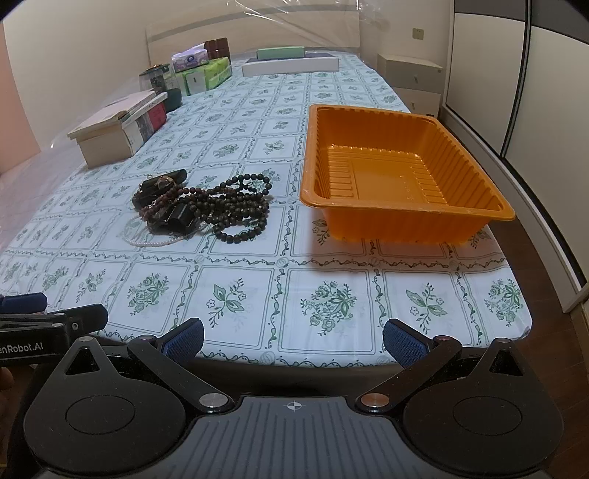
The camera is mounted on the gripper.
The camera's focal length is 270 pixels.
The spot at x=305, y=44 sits 59.0 inches from the camera.
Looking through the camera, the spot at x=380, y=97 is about 25.1 inches away.
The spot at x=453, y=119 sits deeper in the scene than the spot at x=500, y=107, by 21.7 inches.
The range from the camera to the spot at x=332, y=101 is 23.3 inches.
